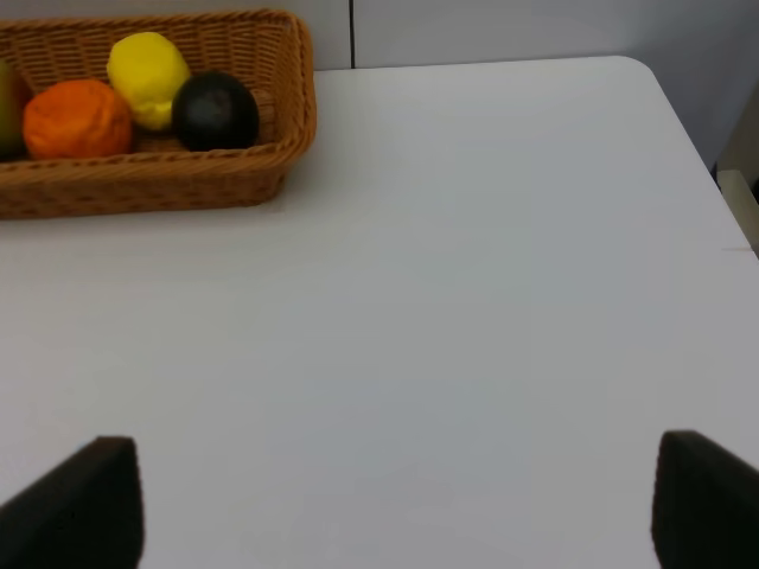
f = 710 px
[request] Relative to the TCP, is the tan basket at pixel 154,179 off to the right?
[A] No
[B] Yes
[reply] [A]
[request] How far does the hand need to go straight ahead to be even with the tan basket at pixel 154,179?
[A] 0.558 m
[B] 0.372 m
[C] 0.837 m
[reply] [B]
